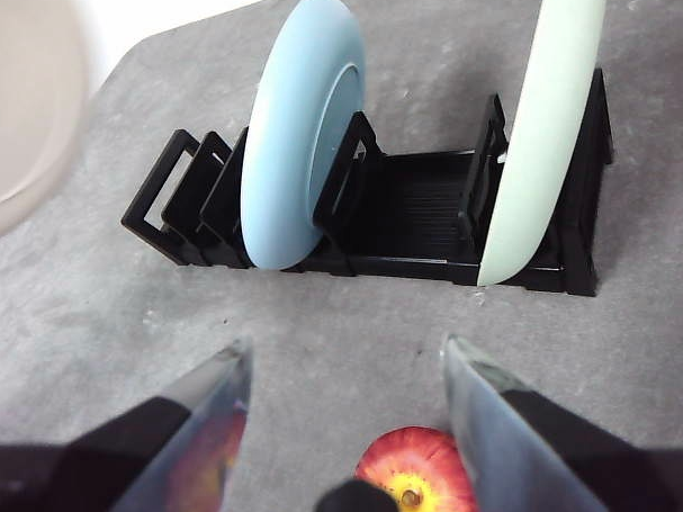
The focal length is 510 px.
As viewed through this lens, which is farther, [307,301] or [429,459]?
[307,301]

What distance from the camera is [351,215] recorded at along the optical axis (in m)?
0.411

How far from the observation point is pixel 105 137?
2.623 feet

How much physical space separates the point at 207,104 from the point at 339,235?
1.332 ft

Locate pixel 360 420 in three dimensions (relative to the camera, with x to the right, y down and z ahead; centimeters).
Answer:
(1.3, 11.2, 34.6)

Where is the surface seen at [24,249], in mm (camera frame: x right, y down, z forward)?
(-447, -10, 727)

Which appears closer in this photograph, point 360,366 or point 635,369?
point 635,369

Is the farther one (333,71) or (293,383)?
(293,383)

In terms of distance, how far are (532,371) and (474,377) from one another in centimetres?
22.4

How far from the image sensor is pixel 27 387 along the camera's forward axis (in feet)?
1.796

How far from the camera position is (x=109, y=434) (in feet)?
0.270

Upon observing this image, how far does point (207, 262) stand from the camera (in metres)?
0.507

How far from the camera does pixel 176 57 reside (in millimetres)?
835

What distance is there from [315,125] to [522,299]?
0.176 meters

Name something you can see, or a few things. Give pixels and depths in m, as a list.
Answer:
- apple [419, 478]: 0.249 m

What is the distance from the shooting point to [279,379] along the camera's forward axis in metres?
0.396

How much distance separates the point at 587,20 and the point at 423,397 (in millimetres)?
233

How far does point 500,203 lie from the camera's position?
21.4 cm
